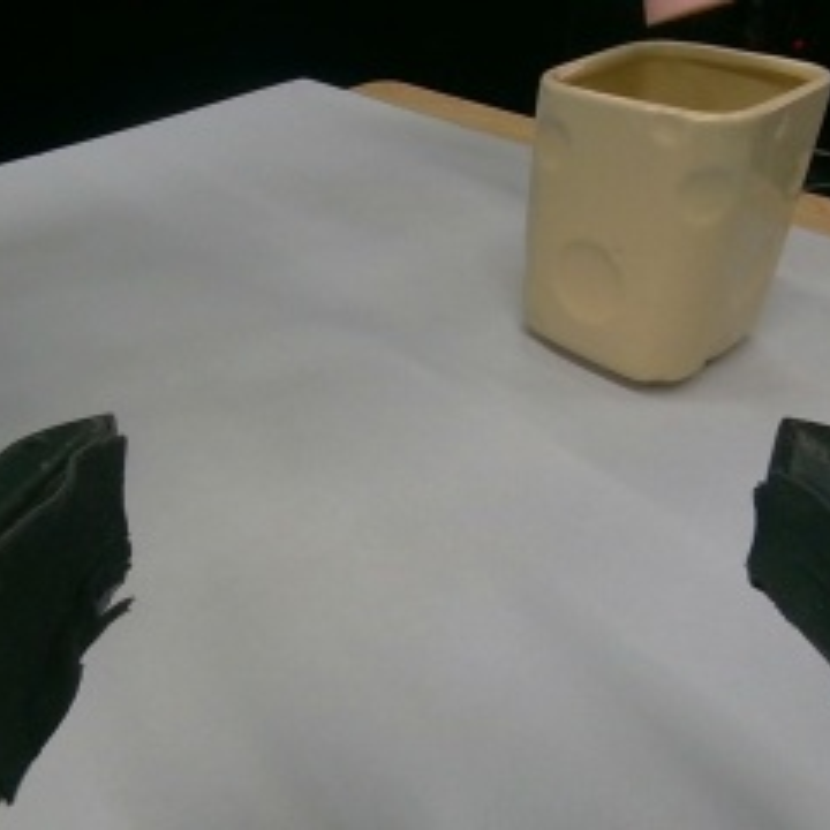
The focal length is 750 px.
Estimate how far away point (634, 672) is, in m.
0.206
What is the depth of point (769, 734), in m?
0.190
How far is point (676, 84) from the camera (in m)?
0.304
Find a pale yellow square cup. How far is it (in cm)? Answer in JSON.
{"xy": [676, 122], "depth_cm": 23.5}
